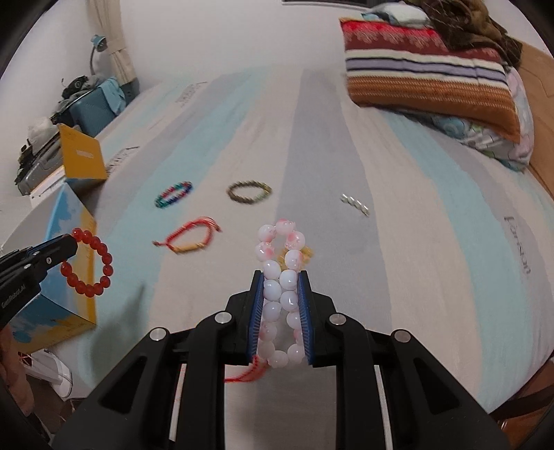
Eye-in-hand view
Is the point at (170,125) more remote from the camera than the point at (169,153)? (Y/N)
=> Y
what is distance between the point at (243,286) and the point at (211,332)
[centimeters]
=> In the real scene, the point at (243,286) and the point at (211,332) are separated by 17.8 centimeters, point to point.
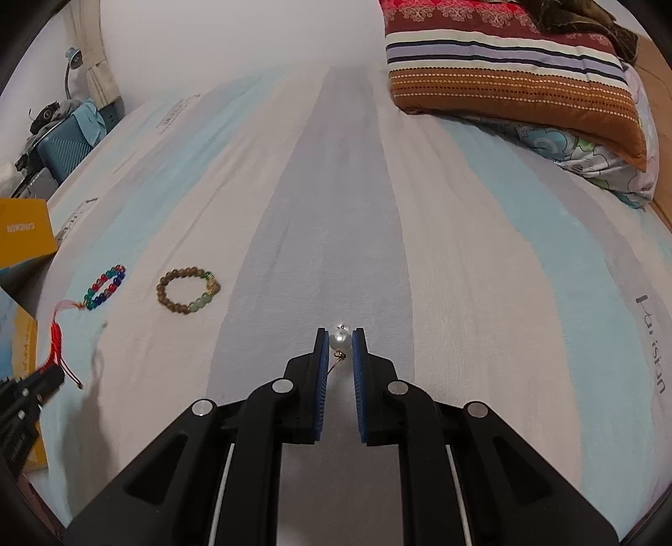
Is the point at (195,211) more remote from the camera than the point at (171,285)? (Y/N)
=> Y
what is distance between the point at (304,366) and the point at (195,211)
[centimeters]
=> In the real scene, the point at (304,366) and the point at (195,211) are separated by 29.4 centimeters, point to point.
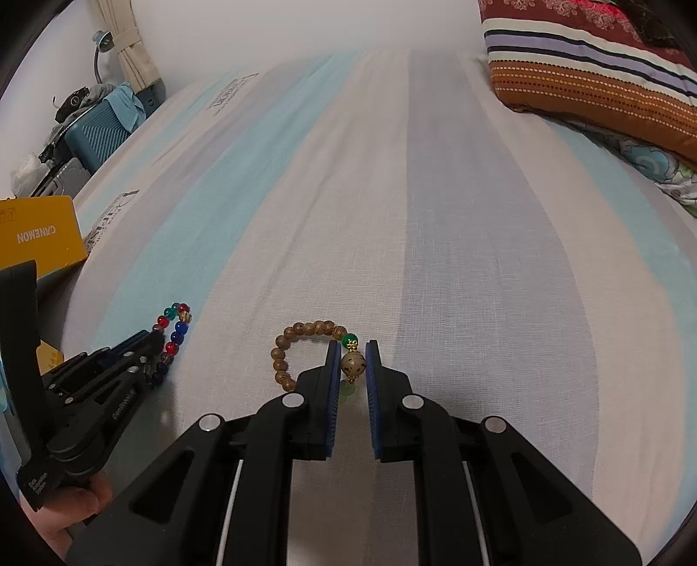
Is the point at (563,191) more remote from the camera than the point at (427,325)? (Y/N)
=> Y
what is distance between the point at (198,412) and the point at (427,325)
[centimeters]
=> In the real scene, the point at (198,412) and the point at (427,325) are separated by 16.2 centimeters, point to point.
